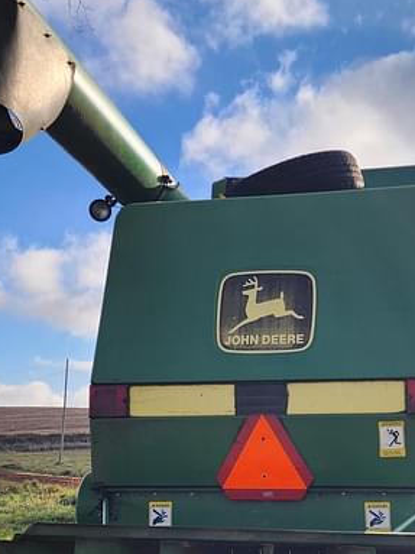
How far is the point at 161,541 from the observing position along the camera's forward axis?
3.13 metres

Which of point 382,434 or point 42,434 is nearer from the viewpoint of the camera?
point 382,434

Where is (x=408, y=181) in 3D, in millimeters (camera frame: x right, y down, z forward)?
(1483, -690, 5270)

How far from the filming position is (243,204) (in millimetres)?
3877

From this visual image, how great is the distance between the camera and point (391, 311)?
11.5ft

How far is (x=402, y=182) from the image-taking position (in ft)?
17.2

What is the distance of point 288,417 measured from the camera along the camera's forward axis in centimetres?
343

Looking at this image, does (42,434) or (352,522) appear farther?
(42,434)

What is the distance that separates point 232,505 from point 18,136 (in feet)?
6.80

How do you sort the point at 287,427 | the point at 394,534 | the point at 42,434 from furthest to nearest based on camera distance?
the point at 42,434 > the point at 287,427 > the point at 394,534

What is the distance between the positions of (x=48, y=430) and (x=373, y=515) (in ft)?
131

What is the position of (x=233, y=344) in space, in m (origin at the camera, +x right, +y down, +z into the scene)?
(0.14, 0.36, 3.68)

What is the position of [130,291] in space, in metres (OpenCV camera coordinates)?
(-0.40, 0.09, 3.90)

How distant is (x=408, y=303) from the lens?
348cm

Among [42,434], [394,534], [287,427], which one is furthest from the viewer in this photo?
[42,434]

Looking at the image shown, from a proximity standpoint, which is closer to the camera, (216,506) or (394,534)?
(394,534)

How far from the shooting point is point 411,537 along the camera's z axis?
277 cm

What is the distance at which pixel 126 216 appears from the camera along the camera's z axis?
4.06 meters

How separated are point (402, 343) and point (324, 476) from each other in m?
0.76

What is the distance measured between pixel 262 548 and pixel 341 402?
805 millimetres

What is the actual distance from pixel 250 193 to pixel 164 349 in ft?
3.69

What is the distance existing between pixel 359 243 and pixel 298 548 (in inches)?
62.9

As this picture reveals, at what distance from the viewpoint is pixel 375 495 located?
10.7 ft
